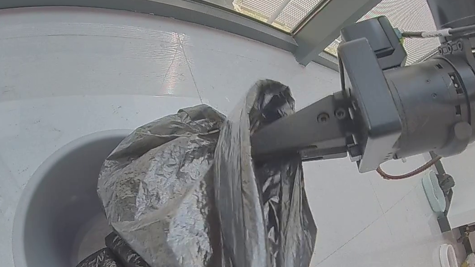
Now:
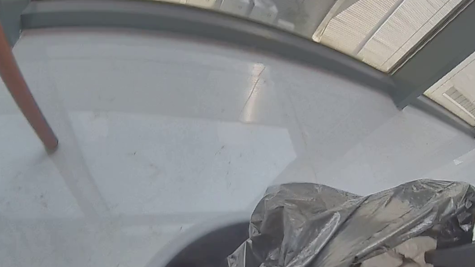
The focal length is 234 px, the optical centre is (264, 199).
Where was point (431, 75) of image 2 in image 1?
[331, 31]
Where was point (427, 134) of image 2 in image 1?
[332, 89]
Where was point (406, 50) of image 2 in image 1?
[306, 10]
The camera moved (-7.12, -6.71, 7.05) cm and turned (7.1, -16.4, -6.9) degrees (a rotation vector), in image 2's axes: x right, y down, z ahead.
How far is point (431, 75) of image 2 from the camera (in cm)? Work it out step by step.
Same point in image 1: (331, 31)
Lens distortion: too large to triangulate
Estimated depth: about 80.6 cm
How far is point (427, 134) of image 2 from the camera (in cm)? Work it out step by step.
Same point in image 1: (332, 89)
Lens distortion: too large to triangulate
Estimated depth: about 106.3 cm
